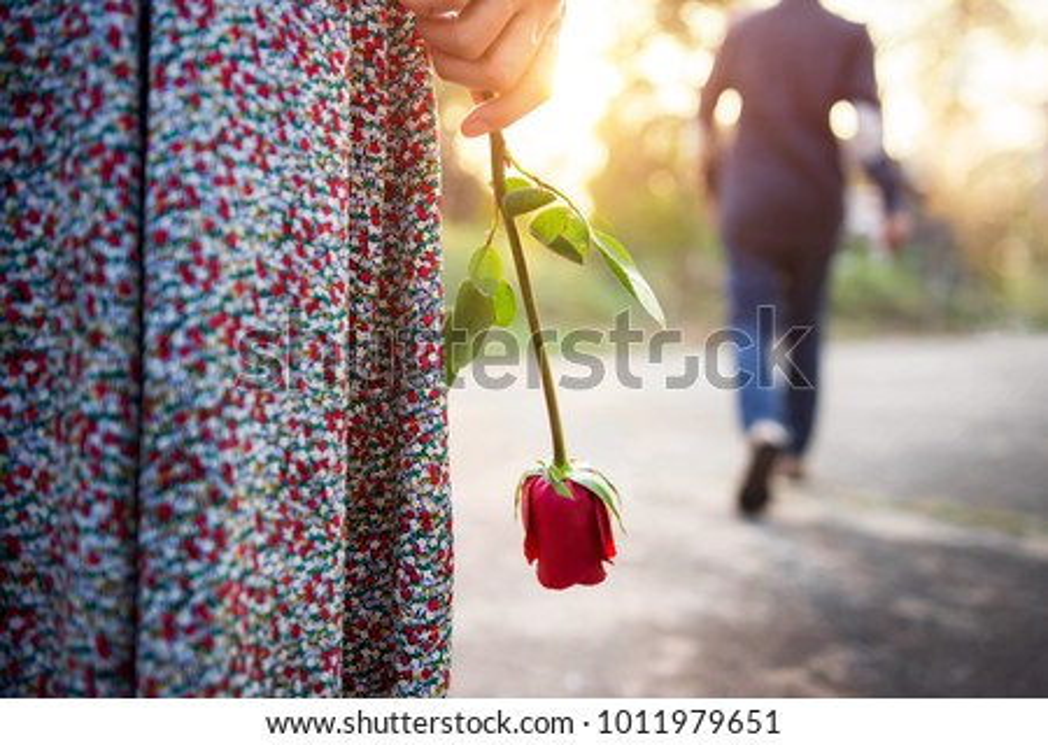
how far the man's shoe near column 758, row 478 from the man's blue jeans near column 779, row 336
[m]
Straight line: 0.62 metres.

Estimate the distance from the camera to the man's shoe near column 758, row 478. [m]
It's roughly 4.45 metres from the lens.

